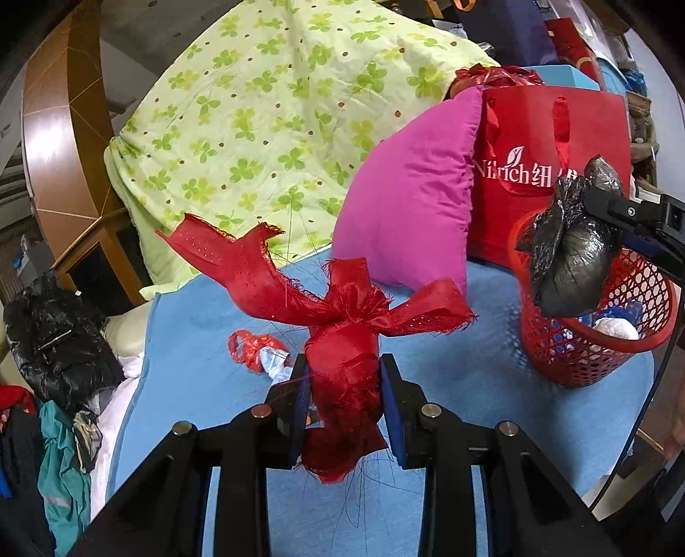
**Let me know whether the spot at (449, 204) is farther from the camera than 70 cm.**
no

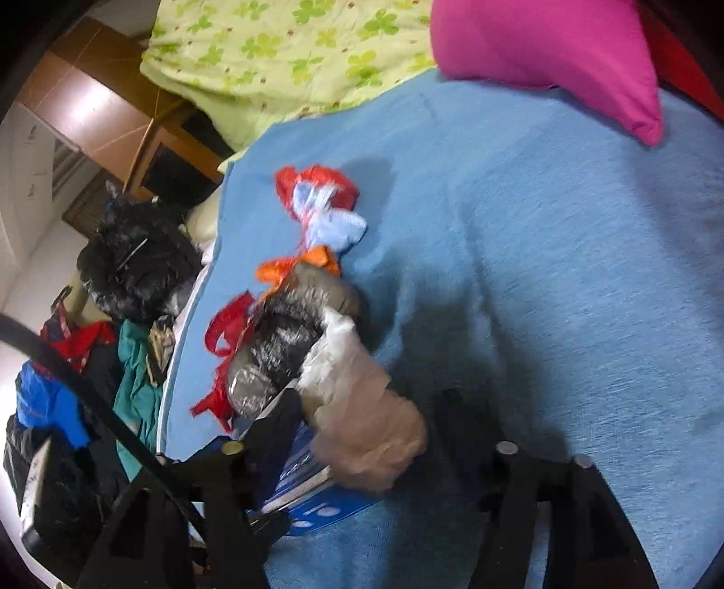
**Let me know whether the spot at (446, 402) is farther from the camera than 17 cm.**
no

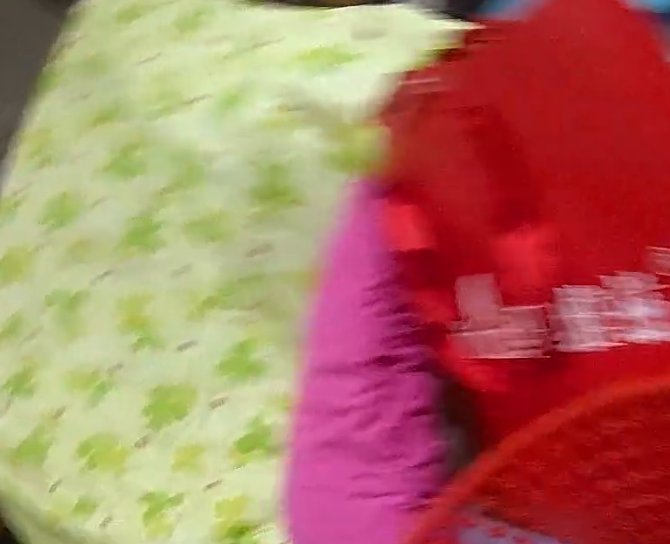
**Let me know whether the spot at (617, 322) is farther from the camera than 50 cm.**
no

